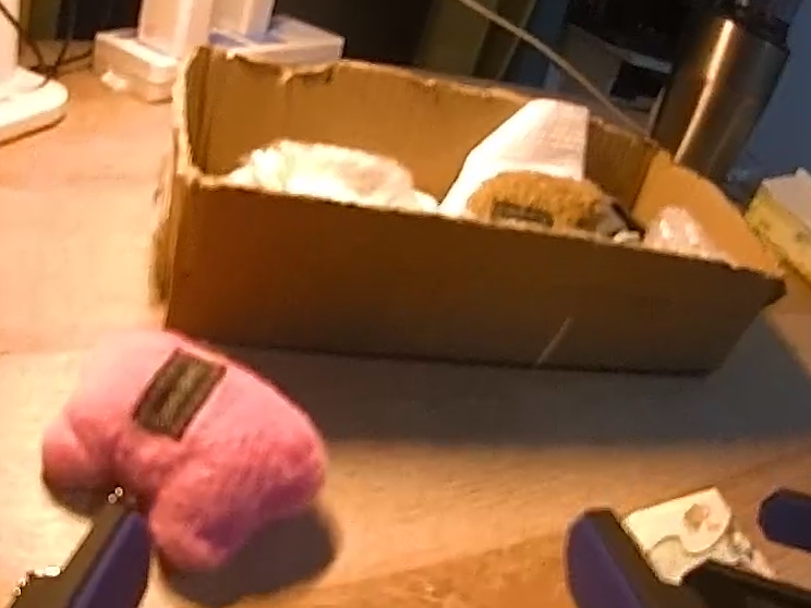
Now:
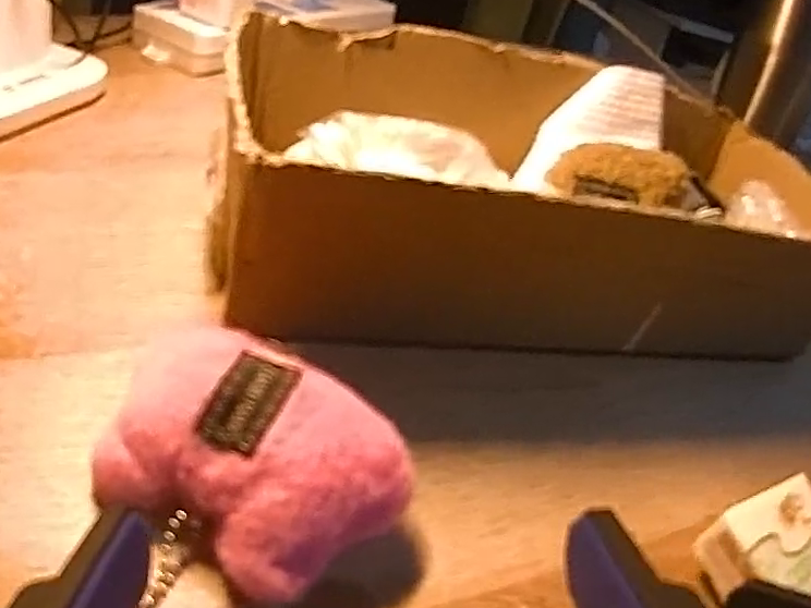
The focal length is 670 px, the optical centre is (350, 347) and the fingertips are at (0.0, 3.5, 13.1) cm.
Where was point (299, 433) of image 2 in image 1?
[222, 419]
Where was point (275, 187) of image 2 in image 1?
[209, 208]
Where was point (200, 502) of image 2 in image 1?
[135, 480]
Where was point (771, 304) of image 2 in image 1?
[684, 322]
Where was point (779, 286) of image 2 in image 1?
[692, 304]
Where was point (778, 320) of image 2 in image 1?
[693, 338]
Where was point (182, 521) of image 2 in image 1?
[120, 497]
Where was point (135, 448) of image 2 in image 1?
[81, 432]
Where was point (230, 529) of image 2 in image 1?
[161, 503]
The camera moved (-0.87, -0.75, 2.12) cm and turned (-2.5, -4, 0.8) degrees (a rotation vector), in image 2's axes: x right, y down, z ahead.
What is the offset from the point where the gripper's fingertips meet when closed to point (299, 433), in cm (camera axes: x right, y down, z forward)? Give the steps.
Same point in image 1: (222, 419)
Lens distortion: small
With the camera's turn undone = (222, 419) rotated by (2.5, 4, -0.8) degrees = (271, 390)
Shift in y = 390 - 433 = -43 px
Pixels from centre = 390 - 347 = 43 px
Depth = (focal length * move down - pixels from centre * move ahead) / shift = (670 * (-0.75) - 43 * 2.12) / (-43) = (-502.5 - 91.16) / (-43) = -593.66 / (-43) = 13.8 cm
Right of the camera = (x - centre x) * depth / focal length = (299 - 350) * 13.8 / 670 = -1.1 cm
Down from the camera = (y - centre y) * depth / focal length = (433 - 347) * 13.8 / 670 = 1.8 cm
From the fingertips = (right, down, depth) - fingertips = (-1.1, 1.8, 13.8) - (0.0, 3.5, 13.1) = (-1.1, -1.7, 0.7) cm
Between the fingers? maybe
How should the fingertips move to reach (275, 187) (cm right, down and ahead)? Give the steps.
Same point in image 1: (209, 208)
Lens distortion: too large to triangulate
Estimated depth ~ 16.1 cm
Right of the camera = (x - centre x) * depth / focal length = (275 - 350) * 16.1 / 670 = -1.8 cm
Down from the camera = (y - centre y) * depth / focal length = (187 - 347) * 16.1 / 670 = -3.8 cm
From the fingertips = (right, down, depth) - fingertips = (-1.8, -3.8, 16.1) - (0.0, 3.5, 13.1) = (-1.8, -7.3, 3.0) cm
Between the fingers? no
